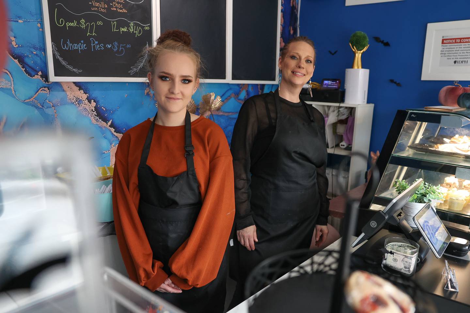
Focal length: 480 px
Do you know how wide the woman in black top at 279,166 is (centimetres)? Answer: Maybe 42.1 cm.
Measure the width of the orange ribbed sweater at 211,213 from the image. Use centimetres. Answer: About 59.3 cm, judging by the image.
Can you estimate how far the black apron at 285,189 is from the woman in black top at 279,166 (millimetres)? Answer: Roughly 112 mm in a straight line.
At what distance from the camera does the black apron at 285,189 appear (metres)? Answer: 2.200 m, roughly.
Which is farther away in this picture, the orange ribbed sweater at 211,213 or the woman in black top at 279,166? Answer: The woman in black top lies farther out.
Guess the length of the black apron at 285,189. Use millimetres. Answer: Roughly 882 mm at its longest.
